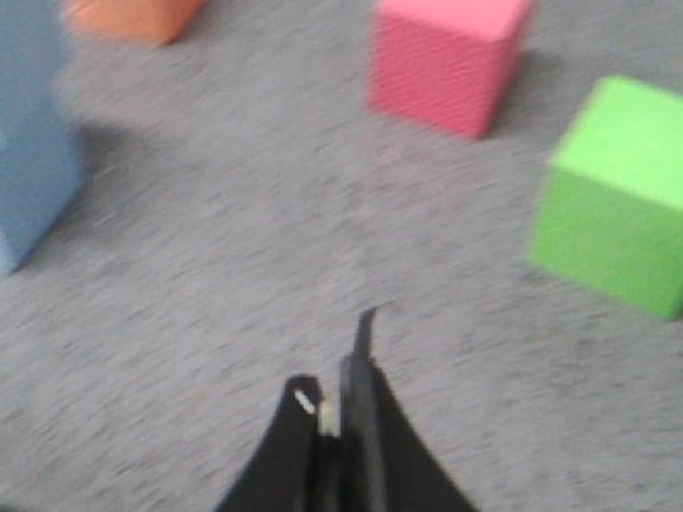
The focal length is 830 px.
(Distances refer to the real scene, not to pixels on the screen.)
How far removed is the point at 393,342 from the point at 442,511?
0.815ft

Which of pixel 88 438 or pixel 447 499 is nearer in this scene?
pixel 447 499

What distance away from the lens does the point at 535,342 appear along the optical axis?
0.33 metres

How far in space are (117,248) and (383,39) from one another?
0.509 feet

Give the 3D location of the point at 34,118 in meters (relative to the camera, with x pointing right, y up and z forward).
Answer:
(-0.126, 0.056, 0.336)

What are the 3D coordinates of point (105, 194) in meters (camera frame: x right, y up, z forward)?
(-0.109, 0.028, 0.379)

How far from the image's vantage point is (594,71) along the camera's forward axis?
0.44 metres

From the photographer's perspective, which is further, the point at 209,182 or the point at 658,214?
the point at 209,182

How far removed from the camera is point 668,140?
318 millimetres

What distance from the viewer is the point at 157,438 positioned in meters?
0.30

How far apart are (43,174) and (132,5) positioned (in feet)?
0.42

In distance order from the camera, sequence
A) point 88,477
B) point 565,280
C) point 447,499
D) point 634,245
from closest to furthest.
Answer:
point 447,499 < point 88,477 < point 634,245 < point 565,280

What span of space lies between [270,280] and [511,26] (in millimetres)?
160

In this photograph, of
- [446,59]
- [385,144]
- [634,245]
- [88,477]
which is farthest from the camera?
[385,144]

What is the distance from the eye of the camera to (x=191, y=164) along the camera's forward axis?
1.284 ft

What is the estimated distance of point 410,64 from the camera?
388 mm

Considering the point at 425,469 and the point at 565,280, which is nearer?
the point at 425,469

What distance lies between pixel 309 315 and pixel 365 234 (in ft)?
0.16

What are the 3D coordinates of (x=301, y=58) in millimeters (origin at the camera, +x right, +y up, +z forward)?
(-22, 107, 444)

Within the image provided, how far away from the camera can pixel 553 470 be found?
29.6cm

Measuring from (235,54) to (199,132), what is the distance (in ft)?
0.21

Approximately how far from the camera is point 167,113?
0.41 meters

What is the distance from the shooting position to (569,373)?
0.32m
